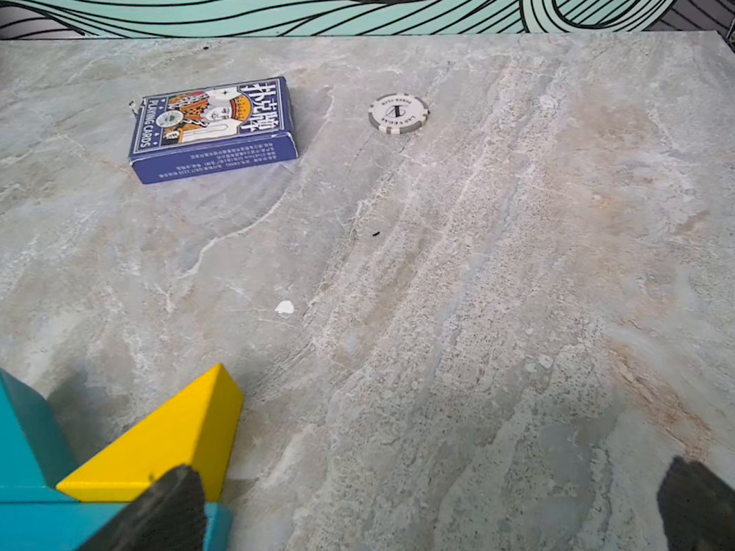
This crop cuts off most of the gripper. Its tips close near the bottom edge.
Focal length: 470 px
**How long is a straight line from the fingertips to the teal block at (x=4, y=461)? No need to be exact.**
About 15 centimetres.

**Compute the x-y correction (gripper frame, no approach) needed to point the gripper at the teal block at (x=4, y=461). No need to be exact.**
14 centimetres to the left, then 4 centimetres down.

